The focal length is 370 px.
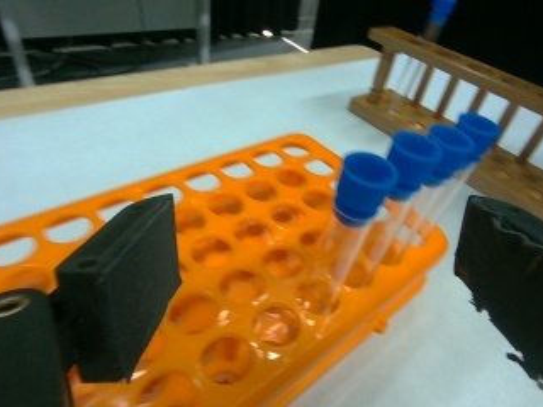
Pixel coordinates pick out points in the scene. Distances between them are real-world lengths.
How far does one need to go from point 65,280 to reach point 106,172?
23.1 cm

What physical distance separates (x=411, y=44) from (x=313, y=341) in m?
0.29

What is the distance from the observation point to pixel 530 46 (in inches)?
32.97

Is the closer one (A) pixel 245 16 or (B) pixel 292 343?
(B) pixel 292 343

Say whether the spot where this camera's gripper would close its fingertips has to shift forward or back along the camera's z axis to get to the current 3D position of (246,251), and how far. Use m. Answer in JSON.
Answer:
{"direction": "forward", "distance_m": 0.053}

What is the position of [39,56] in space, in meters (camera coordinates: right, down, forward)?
(-1.110, -0.705, 1.792)

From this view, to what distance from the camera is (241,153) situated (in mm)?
225

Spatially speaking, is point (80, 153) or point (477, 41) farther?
point (477, 41)

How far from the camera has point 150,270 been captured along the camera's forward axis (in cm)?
7.8

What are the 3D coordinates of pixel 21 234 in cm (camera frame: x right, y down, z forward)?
(-10.7, 1.3, 16.0)

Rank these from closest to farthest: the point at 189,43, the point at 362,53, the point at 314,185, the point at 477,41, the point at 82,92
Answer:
the point at 314,185, the point at 82,92, the point at 362,53, the point at 477,41, the point at 189,43

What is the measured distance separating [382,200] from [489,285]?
35 millimetres

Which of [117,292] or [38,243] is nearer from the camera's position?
[117,292]

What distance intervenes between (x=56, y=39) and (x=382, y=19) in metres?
1.54

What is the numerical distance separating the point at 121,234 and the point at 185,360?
0.07m

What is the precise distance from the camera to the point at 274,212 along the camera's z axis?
0.19 m

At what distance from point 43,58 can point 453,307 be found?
211.7cm

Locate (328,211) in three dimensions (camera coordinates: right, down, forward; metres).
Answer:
(0.030, 0.004, 0.195)

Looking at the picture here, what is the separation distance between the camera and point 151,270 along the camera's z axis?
3.14 inches

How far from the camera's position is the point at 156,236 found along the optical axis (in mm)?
82

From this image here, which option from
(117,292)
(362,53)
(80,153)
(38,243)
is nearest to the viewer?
(117,292)

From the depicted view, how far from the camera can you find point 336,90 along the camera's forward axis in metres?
0.44

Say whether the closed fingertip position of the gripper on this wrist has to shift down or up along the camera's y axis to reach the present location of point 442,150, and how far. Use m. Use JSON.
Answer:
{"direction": "up", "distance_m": 0.026}

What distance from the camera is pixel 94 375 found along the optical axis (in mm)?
66

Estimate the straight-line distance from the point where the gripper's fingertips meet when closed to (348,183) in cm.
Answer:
1.8

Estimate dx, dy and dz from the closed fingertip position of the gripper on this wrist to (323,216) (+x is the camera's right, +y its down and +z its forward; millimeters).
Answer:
(14, -1, 78)

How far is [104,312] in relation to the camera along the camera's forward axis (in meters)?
0.06
